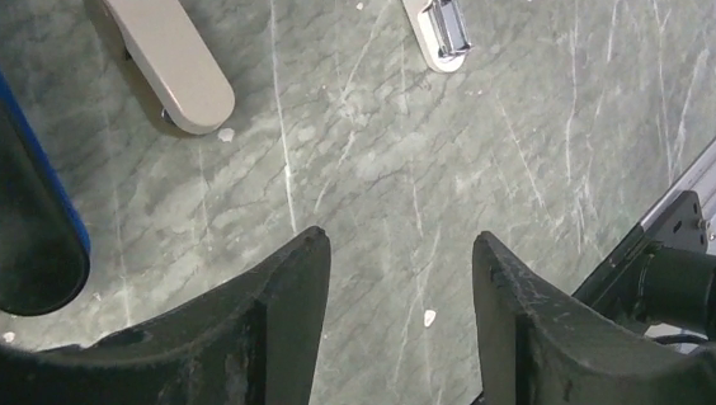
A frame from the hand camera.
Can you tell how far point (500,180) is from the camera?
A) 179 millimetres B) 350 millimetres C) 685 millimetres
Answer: B
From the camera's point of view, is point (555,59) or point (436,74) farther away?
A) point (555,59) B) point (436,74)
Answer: A
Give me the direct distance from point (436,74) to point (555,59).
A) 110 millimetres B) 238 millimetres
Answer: A
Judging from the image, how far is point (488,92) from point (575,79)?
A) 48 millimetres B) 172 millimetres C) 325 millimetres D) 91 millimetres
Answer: D
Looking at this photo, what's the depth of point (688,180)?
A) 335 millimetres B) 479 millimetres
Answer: B
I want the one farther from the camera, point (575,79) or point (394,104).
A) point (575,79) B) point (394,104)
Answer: A
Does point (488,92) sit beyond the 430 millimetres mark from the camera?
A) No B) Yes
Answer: A
